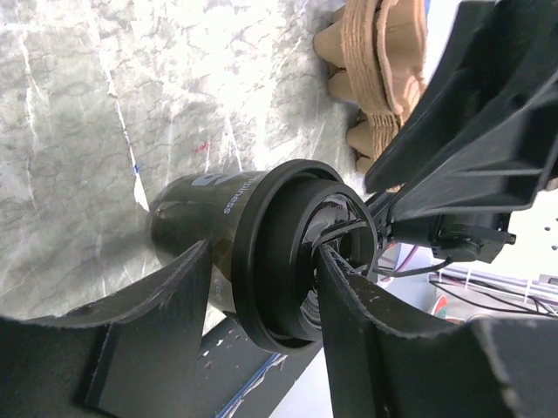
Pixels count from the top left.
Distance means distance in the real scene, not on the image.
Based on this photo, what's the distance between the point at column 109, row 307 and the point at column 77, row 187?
0.112 m
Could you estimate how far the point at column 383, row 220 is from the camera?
0.472 m
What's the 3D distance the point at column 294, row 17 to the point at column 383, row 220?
0.291 m
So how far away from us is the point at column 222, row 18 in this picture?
0.223 m
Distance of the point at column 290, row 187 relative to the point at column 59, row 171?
0.110 m
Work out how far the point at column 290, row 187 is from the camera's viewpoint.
0.146 m
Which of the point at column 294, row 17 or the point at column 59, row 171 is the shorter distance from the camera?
the point at column 59, row 171
